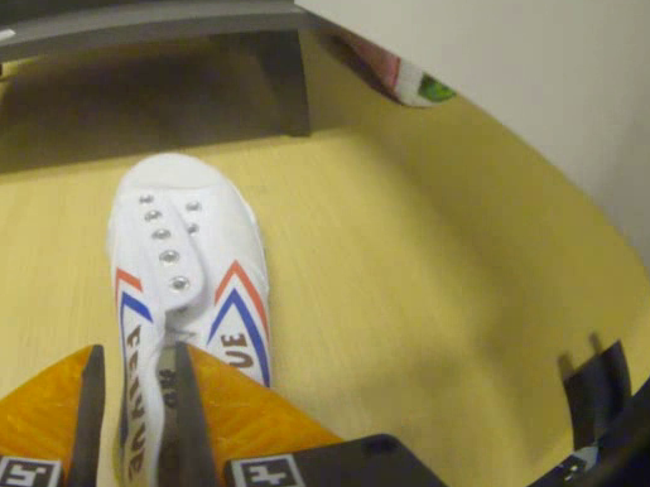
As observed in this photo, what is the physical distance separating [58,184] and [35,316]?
0.136 m

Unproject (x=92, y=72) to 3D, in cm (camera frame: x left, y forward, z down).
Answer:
(26.7, 40.0, -24.0)

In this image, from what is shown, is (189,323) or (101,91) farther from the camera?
(101,91)

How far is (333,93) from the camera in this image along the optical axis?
1.404 ft

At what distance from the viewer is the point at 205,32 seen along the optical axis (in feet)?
0.768

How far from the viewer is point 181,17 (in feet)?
0.740

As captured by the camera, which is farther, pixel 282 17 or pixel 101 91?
pixel 101 91

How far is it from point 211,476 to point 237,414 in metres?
0.031

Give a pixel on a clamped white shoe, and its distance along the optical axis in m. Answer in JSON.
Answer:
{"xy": [184, 289], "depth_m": 0.170}

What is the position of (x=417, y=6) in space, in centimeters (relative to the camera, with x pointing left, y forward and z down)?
(-5.5, 16.1, -11.7)

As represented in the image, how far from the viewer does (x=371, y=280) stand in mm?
268

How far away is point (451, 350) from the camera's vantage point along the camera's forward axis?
245 mm

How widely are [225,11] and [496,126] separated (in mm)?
358

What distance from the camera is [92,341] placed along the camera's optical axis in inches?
7.89

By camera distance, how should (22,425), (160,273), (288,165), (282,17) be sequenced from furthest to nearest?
(288,165), (282,17), (160,273), (22,425)

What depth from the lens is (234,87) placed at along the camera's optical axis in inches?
16.34

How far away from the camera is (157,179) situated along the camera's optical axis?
0.215 meters

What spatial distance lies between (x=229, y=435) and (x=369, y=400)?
13.2 cm
